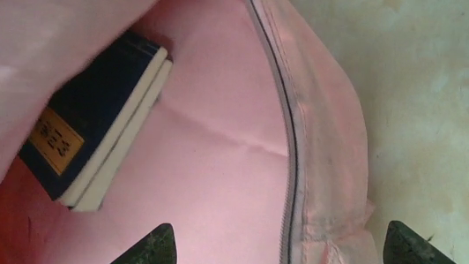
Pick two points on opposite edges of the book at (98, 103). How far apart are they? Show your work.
Real size ≈ 13.5 cm
Edge pixels: (49, 196), (135, 34)
Apparent size = √((135 - 49)² + (196 - 34)²) = 183 px
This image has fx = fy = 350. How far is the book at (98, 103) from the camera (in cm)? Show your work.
Distance from the camera = focal length × real size / apparent size = 350 × 13.5 / 183 = 25.8 cm
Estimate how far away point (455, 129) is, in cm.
18.8
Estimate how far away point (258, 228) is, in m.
0.215
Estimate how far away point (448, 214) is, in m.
0.184
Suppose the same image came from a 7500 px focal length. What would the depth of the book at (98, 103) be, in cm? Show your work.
Distance from the camera = focal length × real size / apparent size = 7500 × 13.5 / 183 = 553.3 cm
